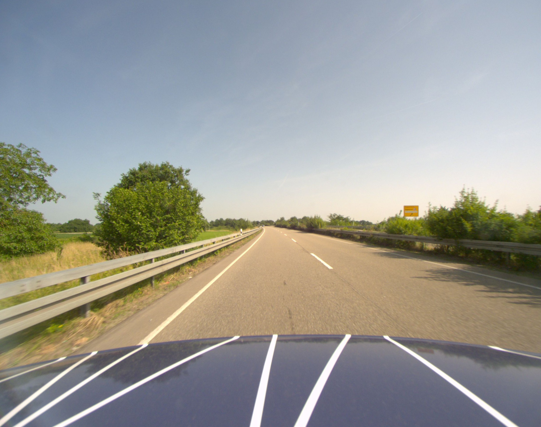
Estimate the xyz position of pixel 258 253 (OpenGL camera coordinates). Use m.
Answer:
(-0.71, -2.40, -12.72)

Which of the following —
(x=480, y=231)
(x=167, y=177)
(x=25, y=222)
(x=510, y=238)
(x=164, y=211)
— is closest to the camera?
(x=510, y=238)

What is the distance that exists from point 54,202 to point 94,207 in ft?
69.1

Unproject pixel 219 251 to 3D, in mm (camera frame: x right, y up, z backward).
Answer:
(-2954, -2226, -12525)

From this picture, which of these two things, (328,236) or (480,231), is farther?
(328,236)

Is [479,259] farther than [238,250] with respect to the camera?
No

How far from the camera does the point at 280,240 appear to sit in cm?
2239

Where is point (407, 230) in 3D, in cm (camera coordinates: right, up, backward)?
(796, -99, -1233)

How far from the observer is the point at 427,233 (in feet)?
31.3

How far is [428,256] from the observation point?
9.71 m

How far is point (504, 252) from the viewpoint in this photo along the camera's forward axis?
21.2 ft

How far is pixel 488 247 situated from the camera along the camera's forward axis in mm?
6921

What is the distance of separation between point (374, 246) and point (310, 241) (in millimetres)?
5904

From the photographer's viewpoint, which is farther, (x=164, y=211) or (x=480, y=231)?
(x=164, y=211)

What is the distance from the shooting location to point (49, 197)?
83.8 ft

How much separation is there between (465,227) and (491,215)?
3.74 ft

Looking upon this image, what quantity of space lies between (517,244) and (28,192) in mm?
35752

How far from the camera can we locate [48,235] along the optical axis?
23.9 metres

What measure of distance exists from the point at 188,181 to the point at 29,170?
871 inches

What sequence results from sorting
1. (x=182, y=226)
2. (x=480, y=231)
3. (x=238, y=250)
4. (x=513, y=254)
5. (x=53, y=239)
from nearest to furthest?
(x=513, y=254) → (x=480, y=231) → (x=182, y=226) → (x=238, y=250) → (x=53, y=239)

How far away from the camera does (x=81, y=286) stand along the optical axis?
357 cm

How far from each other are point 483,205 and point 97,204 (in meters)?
16.2

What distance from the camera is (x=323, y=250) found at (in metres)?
13.1
